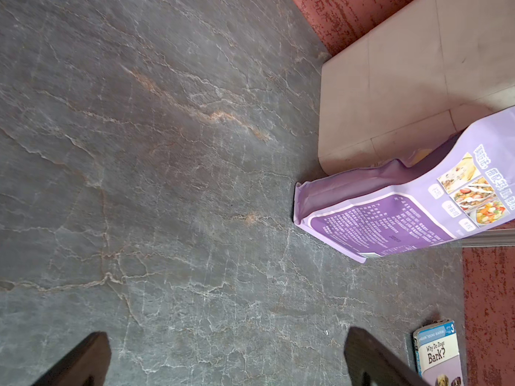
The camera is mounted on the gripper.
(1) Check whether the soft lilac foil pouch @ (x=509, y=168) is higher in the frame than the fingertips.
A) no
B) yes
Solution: B
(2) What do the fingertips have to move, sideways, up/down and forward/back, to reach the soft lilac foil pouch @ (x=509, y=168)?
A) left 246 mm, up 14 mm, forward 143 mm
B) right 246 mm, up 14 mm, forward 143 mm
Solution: B
